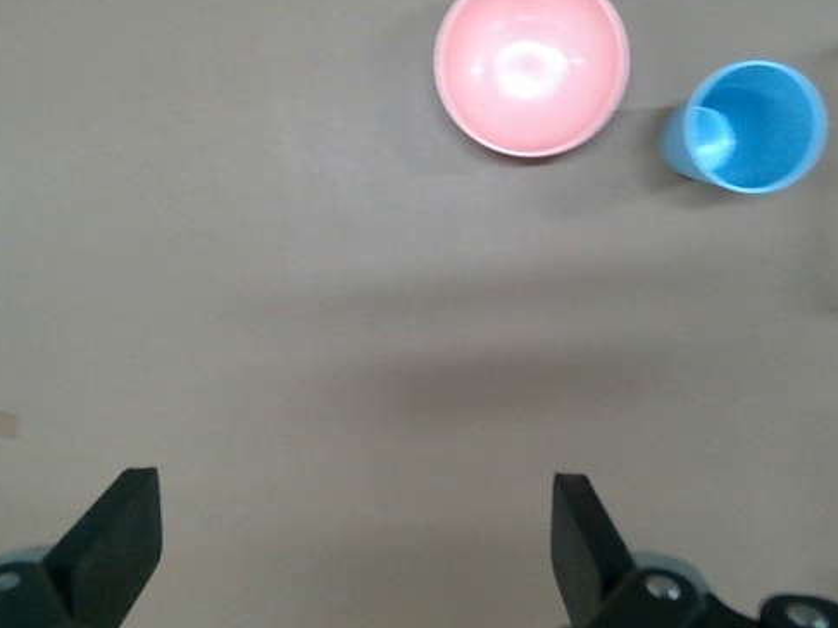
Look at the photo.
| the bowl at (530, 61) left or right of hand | right |
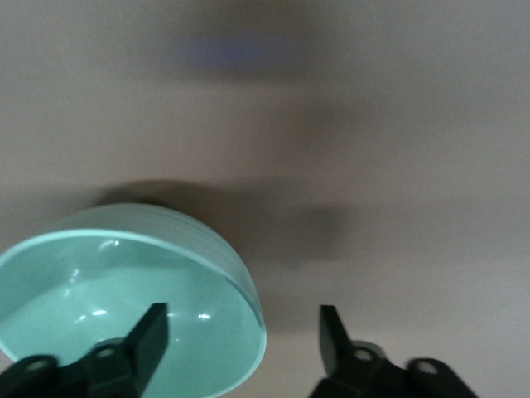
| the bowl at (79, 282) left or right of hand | left |
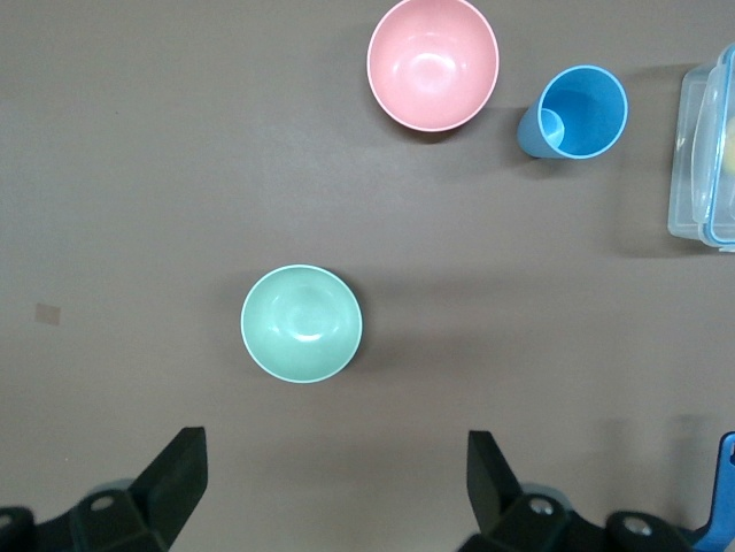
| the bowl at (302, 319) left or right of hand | left |
